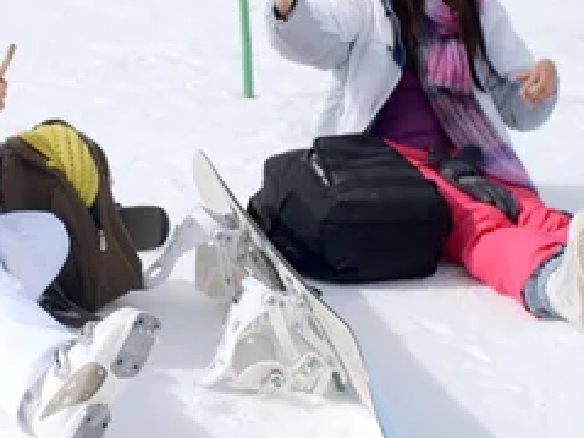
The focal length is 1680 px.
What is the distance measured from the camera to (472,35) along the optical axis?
14.2ft

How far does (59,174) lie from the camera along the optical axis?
3644 millimetres

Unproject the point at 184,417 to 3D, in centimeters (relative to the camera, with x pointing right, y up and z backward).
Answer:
(-21, -38, -325)

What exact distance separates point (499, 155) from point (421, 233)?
431mm

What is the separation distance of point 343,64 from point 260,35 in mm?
2232

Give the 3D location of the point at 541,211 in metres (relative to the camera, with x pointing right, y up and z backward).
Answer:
(0.60, 0.02, -4.12)

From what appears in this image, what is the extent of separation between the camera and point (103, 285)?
12.0 feet

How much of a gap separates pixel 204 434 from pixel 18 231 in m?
0.64

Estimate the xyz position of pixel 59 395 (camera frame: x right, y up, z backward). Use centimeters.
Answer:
(-41, -31, -295)

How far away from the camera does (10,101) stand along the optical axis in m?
5.54

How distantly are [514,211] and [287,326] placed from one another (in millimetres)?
1005

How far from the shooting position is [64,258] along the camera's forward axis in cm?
354

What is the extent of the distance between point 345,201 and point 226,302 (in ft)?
1.21

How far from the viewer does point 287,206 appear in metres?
4.06

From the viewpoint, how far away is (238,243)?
12.0 ft

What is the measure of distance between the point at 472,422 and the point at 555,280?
540 millimetres

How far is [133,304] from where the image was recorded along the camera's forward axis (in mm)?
3864

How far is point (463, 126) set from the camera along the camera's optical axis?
4.34 m
